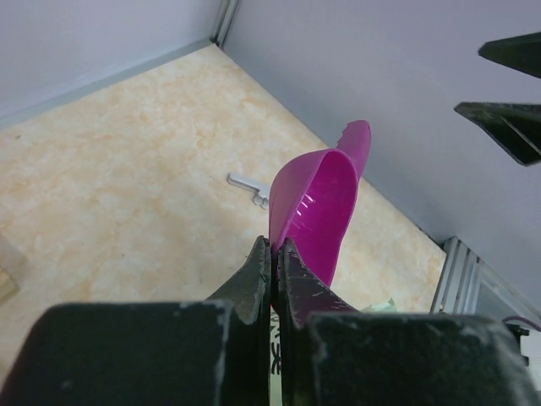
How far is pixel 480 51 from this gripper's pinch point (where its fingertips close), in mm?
281

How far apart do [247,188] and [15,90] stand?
0.37 metres

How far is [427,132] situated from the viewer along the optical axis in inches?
26.11

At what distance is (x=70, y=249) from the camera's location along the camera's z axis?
0.42m

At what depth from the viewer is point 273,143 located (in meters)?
0.67

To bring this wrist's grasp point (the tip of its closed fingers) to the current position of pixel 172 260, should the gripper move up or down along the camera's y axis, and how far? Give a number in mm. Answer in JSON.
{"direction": "down", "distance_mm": 62}

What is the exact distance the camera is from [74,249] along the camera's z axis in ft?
1.37

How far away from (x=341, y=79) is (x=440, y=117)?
0.21 metres

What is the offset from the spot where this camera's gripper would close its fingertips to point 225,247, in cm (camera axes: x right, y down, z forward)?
(-7.7, 4.8, 36.0)

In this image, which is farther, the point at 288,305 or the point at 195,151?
the point at 195,151

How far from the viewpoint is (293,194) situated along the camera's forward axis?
0.15 meters

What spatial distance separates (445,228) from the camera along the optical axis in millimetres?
769

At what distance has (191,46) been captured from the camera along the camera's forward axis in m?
0.71

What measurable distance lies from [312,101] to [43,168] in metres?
0.54

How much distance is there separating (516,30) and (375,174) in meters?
0.35

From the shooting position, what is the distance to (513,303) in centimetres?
73.7

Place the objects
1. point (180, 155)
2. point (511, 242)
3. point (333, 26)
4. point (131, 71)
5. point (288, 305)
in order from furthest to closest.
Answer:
point (511, 242) → point (333, 26) → point (131, 71) → point (180, 155) → point (288, 305)

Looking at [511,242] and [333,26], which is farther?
[511,242]

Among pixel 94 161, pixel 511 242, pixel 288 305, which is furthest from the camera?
pixel 511 242

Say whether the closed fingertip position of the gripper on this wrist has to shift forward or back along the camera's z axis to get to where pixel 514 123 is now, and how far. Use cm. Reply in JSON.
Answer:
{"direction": "forward", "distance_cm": 11.4}

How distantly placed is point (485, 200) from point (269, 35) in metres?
0.58

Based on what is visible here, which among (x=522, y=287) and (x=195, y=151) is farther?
(x=522, y=287)

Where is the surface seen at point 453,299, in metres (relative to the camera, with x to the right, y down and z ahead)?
(0.364, 0.194, 0.667)

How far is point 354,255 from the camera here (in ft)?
2.01

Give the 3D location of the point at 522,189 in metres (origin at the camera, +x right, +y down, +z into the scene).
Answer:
(0.479, -0.028, 0.630)

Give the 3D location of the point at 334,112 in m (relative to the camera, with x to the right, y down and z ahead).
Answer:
(0.134, -0.206, 0.744)

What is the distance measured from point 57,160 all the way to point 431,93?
640 millimetres
